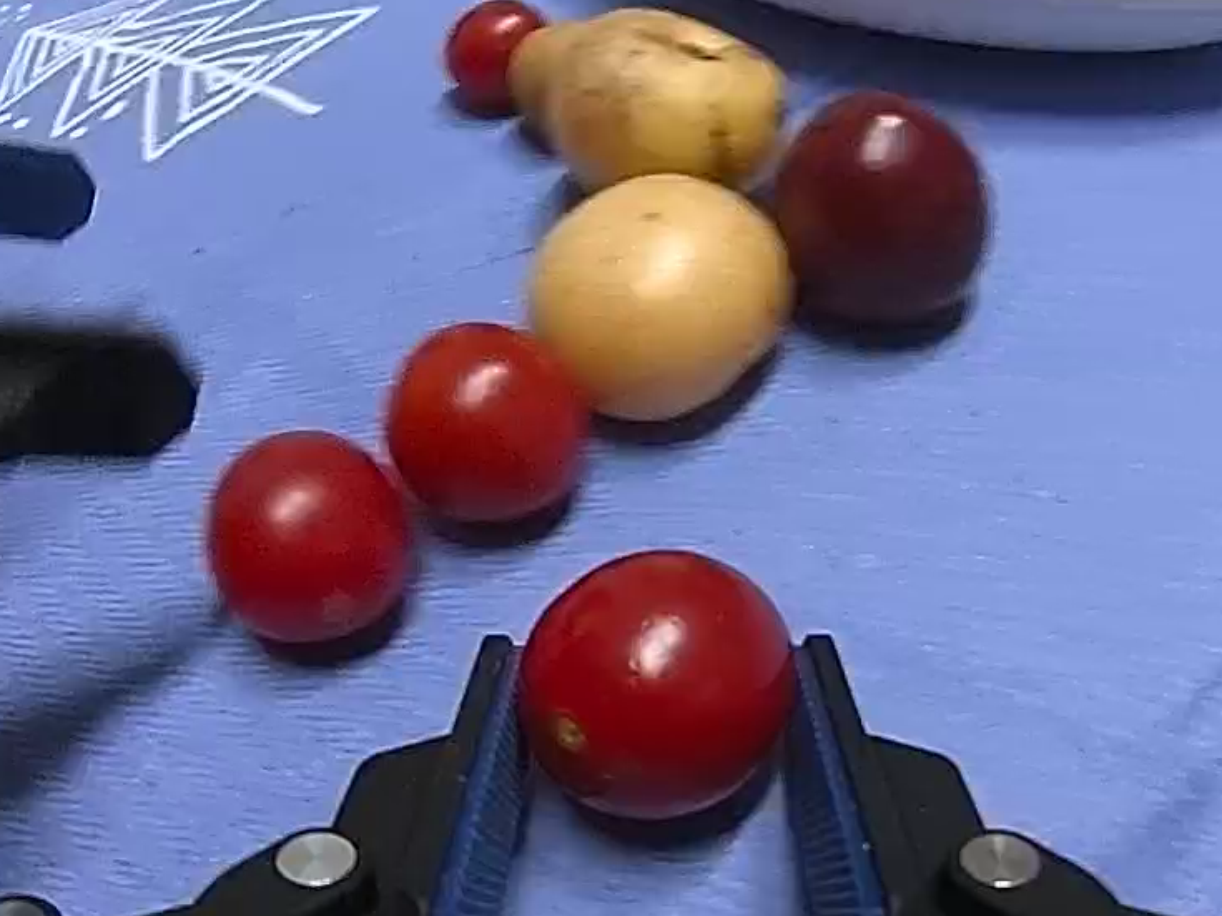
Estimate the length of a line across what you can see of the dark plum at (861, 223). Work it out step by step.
Physical span ≈ 3.6 cm
Opposite edges: (786, 244), (987, 189)
Span in the image = √((987 - 786)² + (244 - 189)²) = 208 px
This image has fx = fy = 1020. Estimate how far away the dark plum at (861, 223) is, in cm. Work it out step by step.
Distance = focal length · physical span / span in the image = 1020 · 3.6 / 208 = 17.7 cm
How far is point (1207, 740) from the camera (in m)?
0.122
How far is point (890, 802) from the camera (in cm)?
8.6
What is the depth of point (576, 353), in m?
0.159
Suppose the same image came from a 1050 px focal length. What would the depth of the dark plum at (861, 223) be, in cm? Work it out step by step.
Distance = focal length · physical span / span in the image = 1050 · 3.6 / 208 = 18.2 cm
